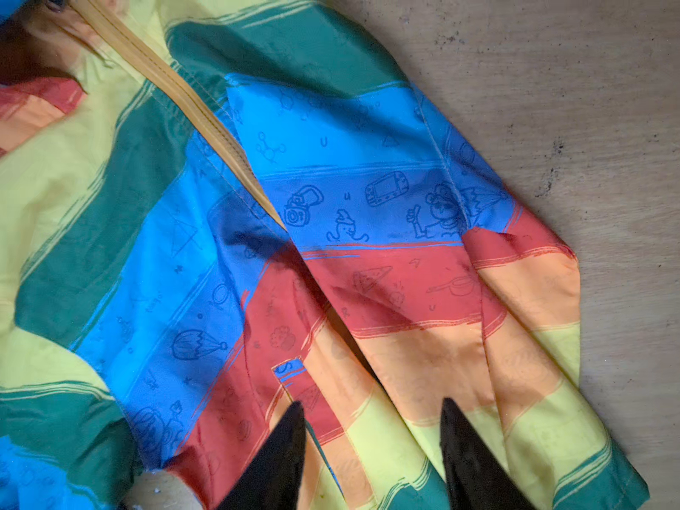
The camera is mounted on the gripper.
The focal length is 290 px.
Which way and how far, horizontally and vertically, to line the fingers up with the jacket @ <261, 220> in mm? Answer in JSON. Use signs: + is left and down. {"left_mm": 79, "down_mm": -11}
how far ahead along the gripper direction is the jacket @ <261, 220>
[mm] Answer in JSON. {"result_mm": 143}
